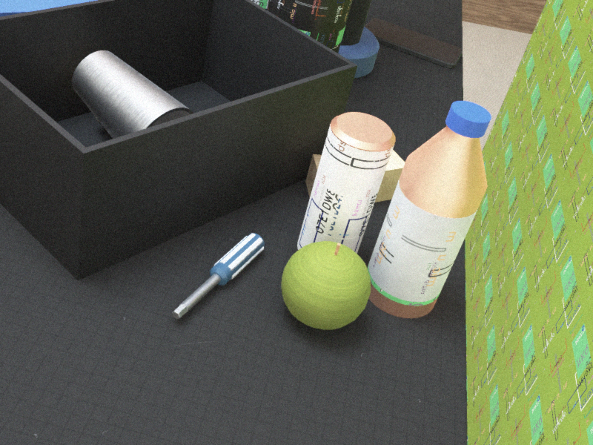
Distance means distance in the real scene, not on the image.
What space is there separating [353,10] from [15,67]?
42.0cm

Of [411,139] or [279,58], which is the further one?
[411,139]

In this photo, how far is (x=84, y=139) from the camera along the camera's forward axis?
73.4cm

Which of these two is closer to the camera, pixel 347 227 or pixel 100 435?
pixel 100 435

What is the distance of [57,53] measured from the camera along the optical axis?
2.304 ft

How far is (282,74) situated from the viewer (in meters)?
0.780

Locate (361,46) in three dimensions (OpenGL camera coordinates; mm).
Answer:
(82, 221, -960)

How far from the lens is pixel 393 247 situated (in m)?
0.605

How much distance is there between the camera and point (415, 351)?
61.0cm

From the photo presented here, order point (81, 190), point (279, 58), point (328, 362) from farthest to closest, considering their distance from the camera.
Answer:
point (279, 58), point (328, 362), point (81, 190)

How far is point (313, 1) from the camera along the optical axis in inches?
30.80

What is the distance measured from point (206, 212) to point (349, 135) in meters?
0.158

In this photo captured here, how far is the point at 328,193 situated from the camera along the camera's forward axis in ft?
2.016

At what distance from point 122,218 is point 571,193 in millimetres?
941

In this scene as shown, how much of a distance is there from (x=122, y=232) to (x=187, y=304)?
0.079 meters

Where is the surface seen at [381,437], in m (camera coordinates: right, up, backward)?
(0.060, -0.151, -0.537)

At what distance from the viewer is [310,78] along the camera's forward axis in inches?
26.64
